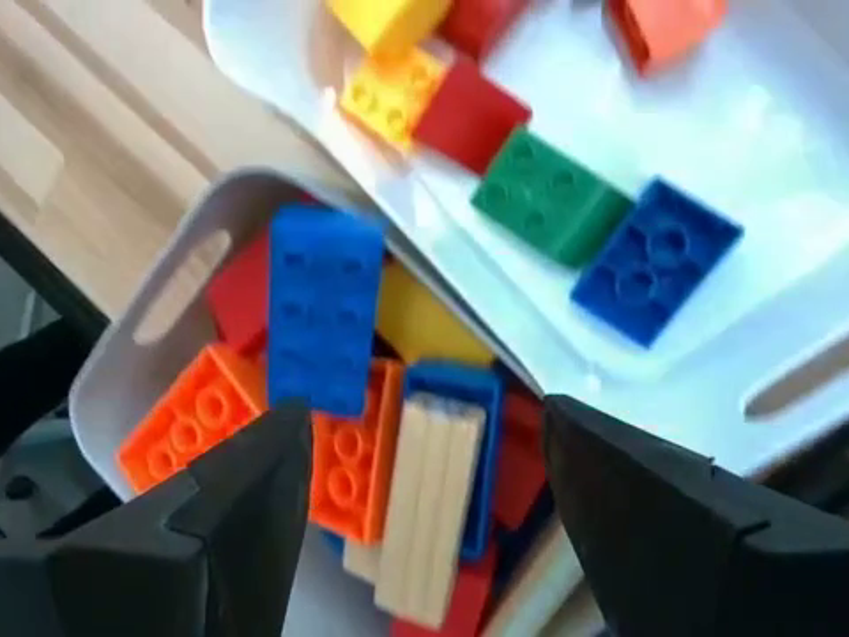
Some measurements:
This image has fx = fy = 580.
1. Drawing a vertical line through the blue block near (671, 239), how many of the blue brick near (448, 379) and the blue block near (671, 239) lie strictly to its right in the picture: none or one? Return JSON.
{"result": "none"}
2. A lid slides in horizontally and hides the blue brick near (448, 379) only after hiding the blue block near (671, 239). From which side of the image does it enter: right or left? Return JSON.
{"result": "right"}
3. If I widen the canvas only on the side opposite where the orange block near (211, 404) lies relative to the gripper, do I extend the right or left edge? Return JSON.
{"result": "right"}
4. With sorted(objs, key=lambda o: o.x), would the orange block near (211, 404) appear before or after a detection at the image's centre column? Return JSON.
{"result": "before"}
